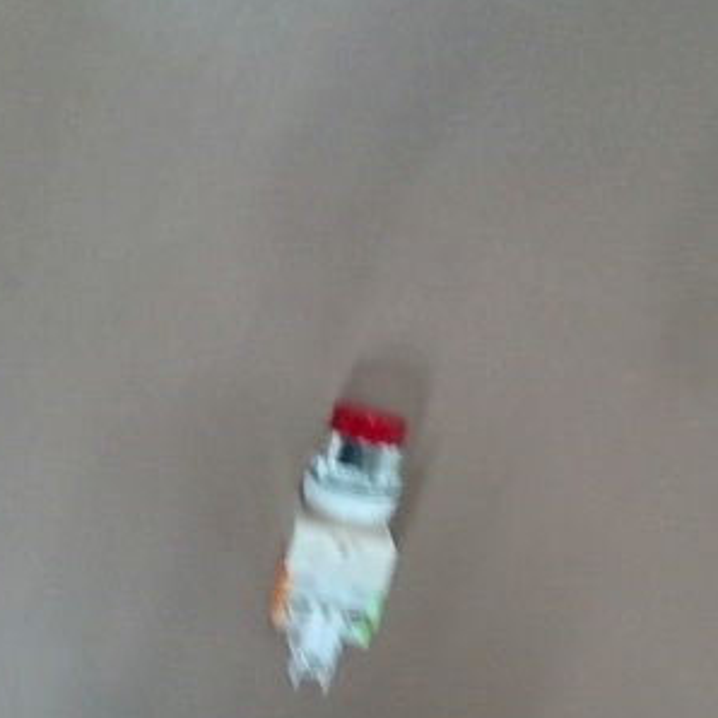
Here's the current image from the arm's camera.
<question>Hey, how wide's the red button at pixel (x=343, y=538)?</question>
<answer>roughly 3 cm</answer>
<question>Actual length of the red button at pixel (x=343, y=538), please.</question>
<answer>9 cm, roughly.</answer>
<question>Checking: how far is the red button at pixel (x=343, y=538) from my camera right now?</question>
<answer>About 27 cm.</answer>
